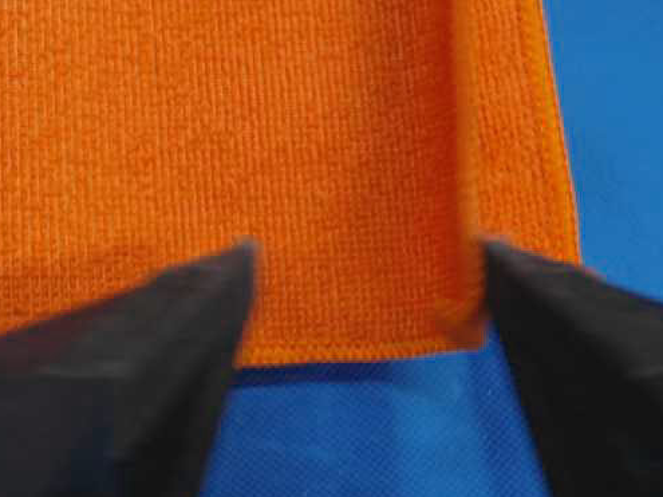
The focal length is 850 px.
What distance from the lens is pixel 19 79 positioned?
0.195 metres

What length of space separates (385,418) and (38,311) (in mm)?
82

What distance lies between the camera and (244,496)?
0.190 m

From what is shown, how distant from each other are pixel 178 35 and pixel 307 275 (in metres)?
0.065

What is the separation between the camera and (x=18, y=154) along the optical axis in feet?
0.637

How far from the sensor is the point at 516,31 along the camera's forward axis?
203 mm

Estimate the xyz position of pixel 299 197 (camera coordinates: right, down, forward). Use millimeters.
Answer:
(-7, -12, 196)

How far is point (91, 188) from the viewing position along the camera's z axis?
19.4cm

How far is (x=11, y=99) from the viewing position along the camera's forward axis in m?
0.195

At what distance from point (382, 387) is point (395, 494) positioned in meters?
0.024

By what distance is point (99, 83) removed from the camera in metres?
0.197

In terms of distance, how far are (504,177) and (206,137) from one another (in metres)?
0.070

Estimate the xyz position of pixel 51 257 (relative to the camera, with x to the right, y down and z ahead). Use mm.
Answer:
(-63, 2, 193)

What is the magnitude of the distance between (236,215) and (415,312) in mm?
47

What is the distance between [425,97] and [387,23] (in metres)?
0.021

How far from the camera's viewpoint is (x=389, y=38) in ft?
0.669

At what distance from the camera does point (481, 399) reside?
7.62 inches

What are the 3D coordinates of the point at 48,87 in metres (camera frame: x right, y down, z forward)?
(-0.065, -0.037, 0.195)
